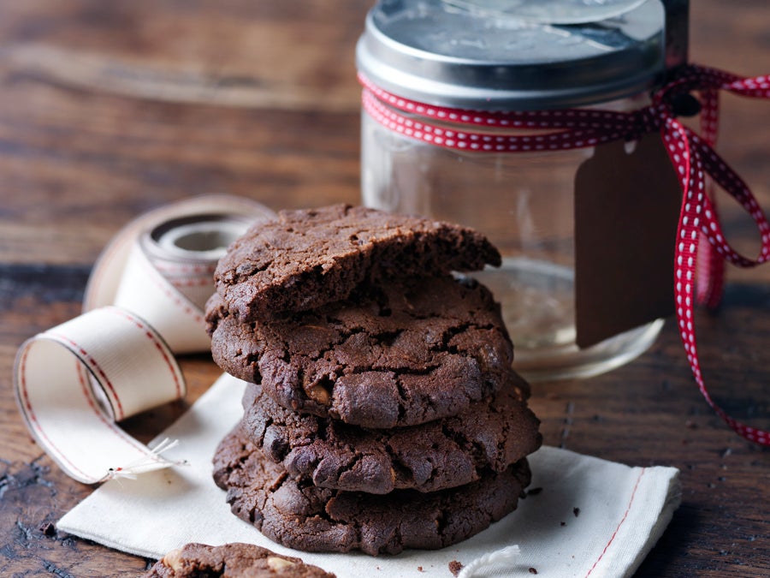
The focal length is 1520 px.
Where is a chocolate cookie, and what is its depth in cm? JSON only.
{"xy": [358, 510], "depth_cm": 38.7}
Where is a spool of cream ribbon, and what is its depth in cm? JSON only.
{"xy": [127, 336], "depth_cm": 44.0}
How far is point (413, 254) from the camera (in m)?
0.409
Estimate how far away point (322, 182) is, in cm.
58.4
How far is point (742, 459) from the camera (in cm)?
42.5
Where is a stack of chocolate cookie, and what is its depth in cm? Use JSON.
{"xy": [368, 382], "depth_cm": 37.6}
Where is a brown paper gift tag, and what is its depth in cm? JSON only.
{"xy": [624, 238], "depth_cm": 44.7}
